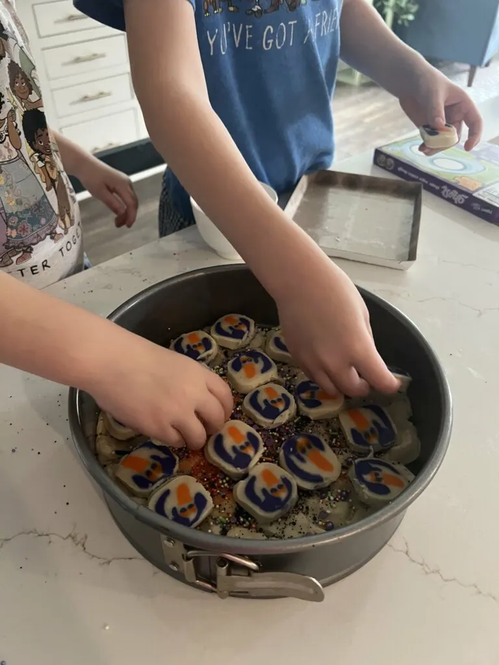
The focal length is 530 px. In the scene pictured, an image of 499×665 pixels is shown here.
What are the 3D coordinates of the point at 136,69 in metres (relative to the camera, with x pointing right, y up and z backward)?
(-0.11, 0.26, -0.51)

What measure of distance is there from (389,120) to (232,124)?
6.94ft

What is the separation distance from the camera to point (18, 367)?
40 cm

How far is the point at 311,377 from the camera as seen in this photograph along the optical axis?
0.47 m

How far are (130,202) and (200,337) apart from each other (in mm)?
348

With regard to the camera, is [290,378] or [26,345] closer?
[26,345]

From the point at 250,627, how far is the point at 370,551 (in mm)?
110

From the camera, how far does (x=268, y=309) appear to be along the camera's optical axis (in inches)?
24.8

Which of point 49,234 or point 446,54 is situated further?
point 446,54

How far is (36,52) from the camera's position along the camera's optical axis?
1657mm

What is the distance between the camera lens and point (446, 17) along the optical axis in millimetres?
2682

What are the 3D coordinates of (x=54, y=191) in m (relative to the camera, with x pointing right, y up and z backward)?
(-0.26, 0.19, -0.70)

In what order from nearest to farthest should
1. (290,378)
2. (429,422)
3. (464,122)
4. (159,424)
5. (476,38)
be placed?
(159,424) → (429,422) → (290,378) → (464,122) → (476,38)

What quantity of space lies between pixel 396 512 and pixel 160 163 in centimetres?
199

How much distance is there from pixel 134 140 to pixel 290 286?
182 centimetres

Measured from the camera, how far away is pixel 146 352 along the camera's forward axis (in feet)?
1.36

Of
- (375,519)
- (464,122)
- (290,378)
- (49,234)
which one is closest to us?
(375,519)

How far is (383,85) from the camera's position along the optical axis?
2.93 ft

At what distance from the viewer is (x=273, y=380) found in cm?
57

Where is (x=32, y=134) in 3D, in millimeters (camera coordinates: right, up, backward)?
(-268, 245, -651)

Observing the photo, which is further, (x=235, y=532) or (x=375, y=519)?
(x=235, y=532)

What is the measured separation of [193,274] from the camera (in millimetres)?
576

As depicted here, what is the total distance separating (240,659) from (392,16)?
10.2 feet
